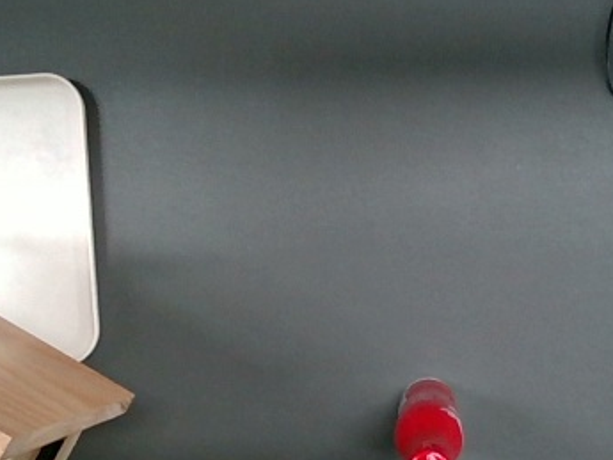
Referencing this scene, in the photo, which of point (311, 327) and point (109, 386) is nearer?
point (109, 386)

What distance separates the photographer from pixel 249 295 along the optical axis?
63.4 centimetres

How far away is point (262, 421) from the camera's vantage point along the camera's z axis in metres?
0.63

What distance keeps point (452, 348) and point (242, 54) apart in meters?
0.33

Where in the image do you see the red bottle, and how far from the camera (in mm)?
(432, 436), 454 mm

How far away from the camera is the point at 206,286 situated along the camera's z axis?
0.64 meters

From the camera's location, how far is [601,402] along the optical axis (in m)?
0.58

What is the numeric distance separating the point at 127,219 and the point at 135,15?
0.606 feet

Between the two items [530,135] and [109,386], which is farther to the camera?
[530,135]

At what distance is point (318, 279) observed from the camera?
0.62 m

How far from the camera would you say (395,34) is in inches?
24.39

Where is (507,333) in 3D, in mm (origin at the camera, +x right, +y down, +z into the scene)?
(181, 93, 596)

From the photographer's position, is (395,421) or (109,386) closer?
(109,386)

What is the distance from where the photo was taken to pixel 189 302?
2.110ft

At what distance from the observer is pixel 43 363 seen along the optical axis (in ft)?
1.51

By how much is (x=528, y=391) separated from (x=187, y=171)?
0.37 metres

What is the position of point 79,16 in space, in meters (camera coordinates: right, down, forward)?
(-0.204, -0.192, 0.666)

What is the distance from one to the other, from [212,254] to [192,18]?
0.700ft
